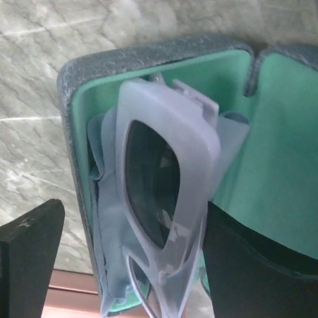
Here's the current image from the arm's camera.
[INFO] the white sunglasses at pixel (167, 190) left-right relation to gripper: Right.
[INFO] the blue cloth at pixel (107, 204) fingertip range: 2.5 cm.
